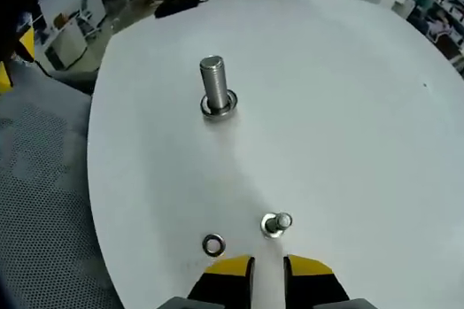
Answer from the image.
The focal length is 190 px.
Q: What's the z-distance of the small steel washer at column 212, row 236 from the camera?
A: I'd say 0.148 metres.
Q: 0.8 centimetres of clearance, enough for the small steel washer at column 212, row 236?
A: No.
